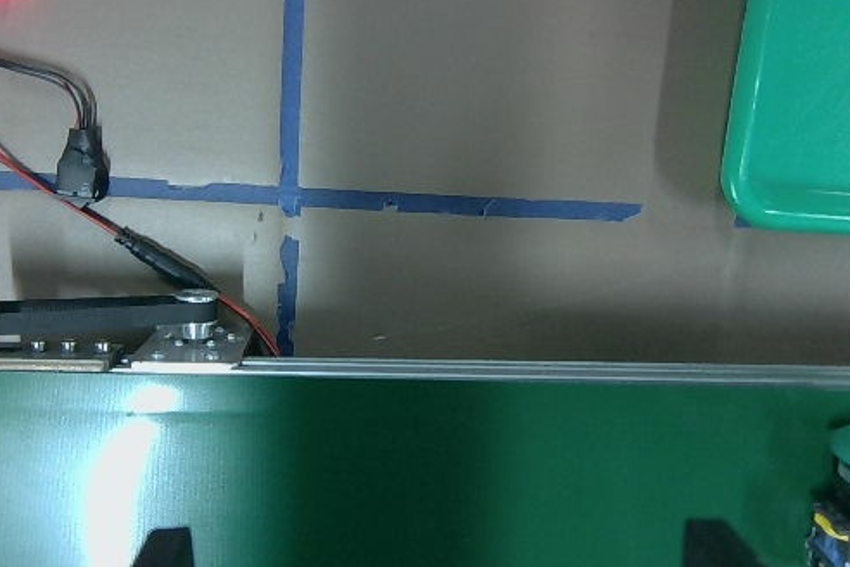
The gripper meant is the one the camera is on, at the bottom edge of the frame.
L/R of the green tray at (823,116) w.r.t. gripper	right
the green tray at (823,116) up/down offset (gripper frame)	0.10 meters up
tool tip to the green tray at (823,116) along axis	0.27 meters
